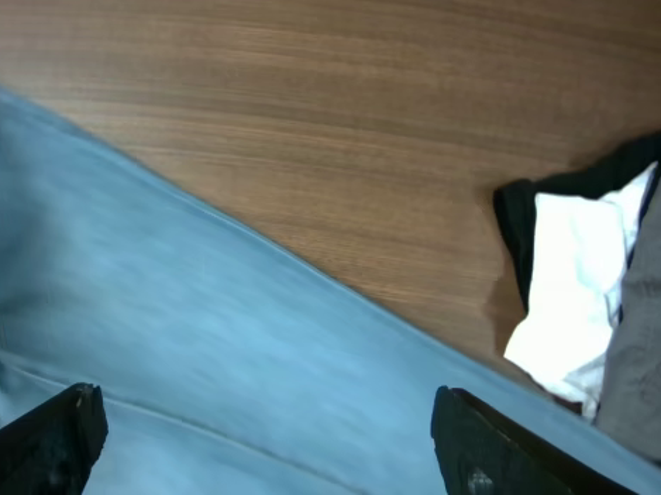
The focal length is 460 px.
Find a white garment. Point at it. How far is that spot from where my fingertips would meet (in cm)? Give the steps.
Where the fingertips would meet: at (266, 407), depth ≈ 9.5 cm
White garment: at (587, 229), depth ≈ 38.3 cm
Ahead = object depth − fingertip depth = 38.3 − 9.5 = 28.8 cm
Right of the fingertips ≈ 27.0 cm
Down from the fingertips ≈ -4.4 cm
Straight-line distance = √(ahead² + right² + down²) = √(28.8² + 27.0² + (-4.4)²) = 39.7 cm
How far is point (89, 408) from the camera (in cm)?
9.0
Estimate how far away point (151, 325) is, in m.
0.42
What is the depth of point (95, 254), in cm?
43.3
